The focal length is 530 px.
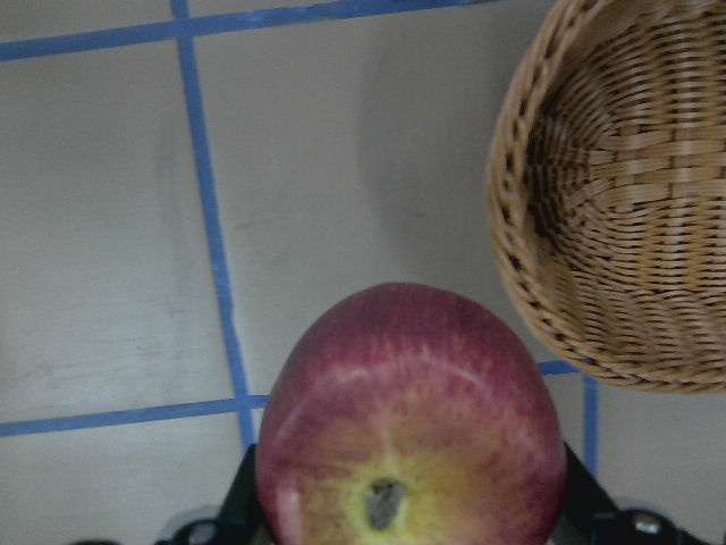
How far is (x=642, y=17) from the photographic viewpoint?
0.967 feet

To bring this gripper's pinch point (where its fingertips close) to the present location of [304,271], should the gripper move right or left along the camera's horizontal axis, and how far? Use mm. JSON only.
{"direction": "left", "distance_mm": 50}

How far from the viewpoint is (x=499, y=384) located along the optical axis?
0.358ft

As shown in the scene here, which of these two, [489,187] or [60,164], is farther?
[60,164]

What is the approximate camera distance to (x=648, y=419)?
366 mm

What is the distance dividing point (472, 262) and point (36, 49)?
0.944ft

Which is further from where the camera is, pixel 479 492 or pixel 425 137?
pixel 425 137

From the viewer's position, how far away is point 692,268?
1.089 feet

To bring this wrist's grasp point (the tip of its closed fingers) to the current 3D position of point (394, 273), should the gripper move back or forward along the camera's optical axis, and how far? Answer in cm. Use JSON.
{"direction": "forward", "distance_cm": 17.7}

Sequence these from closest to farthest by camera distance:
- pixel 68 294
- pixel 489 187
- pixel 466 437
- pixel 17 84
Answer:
pixel 466 437
pixel 489 187
pixel 17 84
pixel 68 294

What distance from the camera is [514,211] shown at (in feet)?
0.85

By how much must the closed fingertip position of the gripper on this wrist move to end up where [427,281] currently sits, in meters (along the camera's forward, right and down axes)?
(0.179, 0.028, -0.052)

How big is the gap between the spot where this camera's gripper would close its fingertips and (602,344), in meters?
0.17

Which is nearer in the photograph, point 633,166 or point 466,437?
point 466,437

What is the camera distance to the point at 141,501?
1.215ft

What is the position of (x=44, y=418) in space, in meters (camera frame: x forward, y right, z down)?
(0.354, -0.216, 0.098)

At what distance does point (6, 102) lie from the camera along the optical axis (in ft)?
1.01

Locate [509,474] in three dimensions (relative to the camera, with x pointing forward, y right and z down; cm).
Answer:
(10.6, 2.9, 4.1)

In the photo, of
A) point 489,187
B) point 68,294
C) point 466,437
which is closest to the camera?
point 466,437

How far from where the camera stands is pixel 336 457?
4.15 inches

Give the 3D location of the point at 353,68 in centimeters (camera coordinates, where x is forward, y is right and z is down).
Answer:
(30.9, -0.7, -11.9)

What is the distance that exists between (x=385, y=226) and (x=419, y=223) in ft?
0.07

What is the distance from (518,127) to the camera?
0.826ft

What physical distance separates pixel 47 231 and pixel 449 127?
0.838 ft

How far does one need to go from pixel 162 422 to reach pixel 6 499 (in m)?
0.13

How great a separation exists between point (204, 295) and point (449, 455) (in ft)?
0.86

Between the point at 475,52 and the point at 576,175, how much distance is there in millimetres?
94
